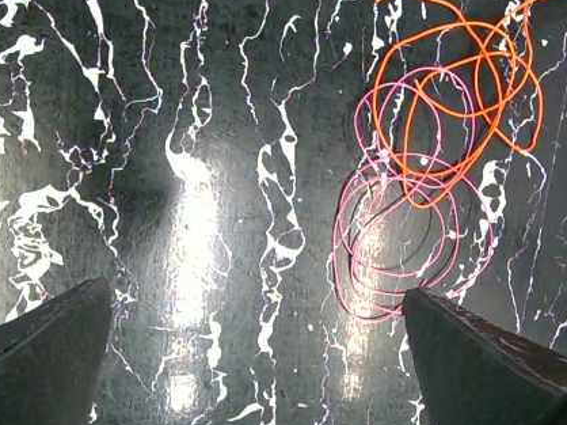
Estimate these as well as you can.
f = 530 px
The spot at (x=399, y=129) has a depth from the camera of 13.6 inches.
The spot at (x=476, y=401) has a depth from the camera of 4.0 inches.
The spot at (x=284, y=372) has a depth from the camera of 13.4 inches.
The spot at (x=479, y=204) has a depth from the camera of 14.8 inches.
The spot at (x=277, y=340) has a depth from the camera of 13.2 inches.
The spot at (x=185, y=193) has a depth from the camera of 11.9 inches.
